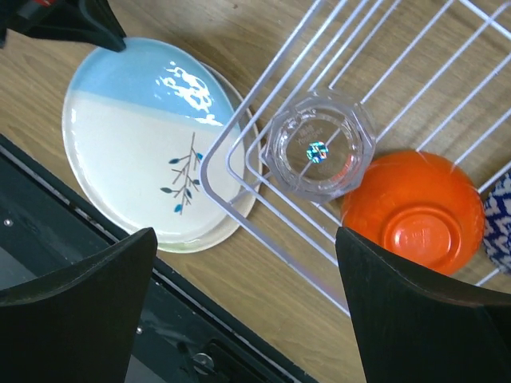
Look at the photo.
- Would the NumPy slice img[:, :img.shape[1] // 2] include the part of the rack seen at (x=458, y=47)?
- no
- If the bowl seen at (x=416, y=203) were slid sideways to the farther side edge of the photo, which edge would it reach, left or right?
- left
